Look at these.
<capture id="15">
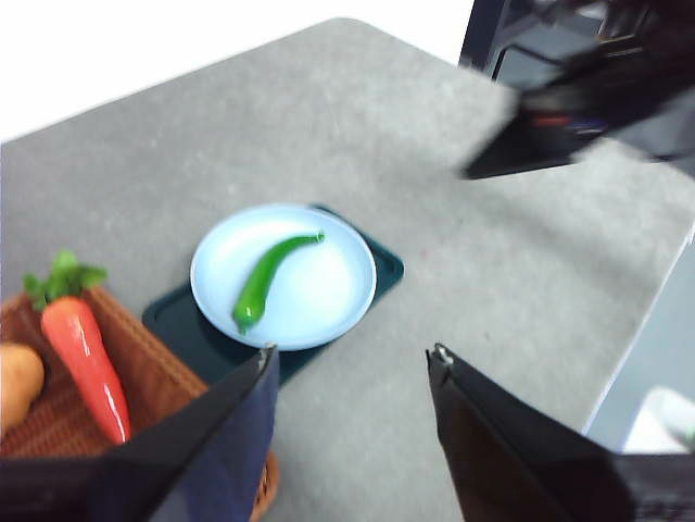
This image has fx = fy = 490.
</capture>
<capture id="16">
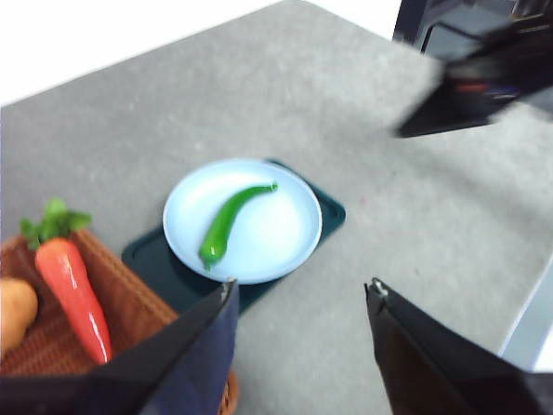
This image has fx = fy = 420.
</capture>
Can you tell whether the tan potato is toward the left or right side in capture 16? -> Left
